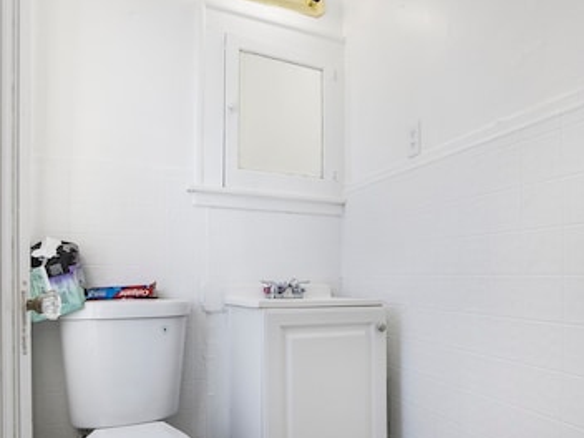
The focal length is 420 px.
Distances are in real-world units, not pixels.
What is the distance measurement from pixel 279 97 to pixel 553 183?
3.92 feet

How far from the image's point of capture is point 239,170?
1.75 metres

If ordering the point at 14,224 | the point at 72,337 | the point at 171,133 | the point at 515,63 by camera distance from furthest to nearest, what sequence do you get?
1. the point at 171,133
2. the point at 72,337
3. the point at 515,63
4. the point at 14,224

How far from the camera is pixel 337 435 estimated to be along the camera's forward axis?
126 cm

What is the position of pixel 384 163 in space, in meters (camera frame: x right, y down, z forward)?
(0.36, -0.20, 1.62)

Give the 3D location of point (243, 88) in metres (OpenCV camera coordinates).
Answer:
(-0.19, -0.52, 1.81)

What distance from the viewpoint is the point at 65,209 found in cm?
153

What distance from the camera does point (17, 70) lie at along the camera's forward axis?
0.66 m

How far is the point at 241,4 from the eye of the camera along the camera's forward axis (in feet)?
6.02

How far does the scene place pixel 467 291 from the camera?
116 centimetres

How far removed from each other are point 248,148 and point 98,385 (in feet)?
3.41

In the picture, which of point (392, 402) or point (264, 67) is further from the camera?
point (264, 67)

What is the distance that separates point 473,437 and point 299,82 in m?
1.52

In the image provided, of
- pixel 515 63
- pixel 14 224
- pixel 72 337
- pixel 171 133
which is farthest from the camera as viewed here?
pixel 171 133

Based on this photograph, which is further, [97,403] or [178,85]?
[178,85]

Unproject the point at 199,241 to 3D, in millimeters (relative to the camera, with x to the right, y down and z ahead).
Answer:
(-355, 99, 1659)

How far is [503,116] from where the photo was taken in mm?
1114

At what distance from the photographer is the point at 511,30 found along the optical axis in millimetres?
1119

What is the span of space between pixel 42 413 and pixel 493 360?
145 centimetres

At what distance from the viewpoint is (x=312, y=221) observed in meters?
1.82

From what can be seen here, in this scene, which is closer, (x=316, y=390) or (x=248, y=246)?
(x=316, y=390)

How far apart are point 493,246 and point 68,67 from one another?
154cm

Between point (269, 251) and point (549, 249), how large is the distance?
3.48ft
